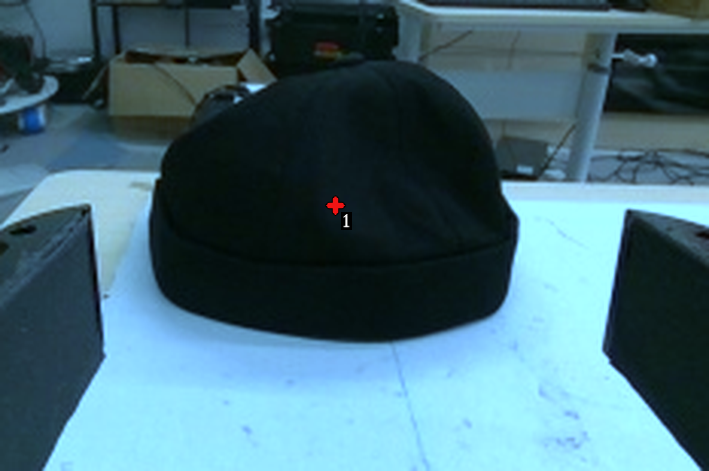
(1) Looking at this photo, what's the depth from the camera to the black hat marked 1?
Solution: 0.274 m
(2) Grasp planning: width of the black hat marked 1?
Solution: 0.166 m
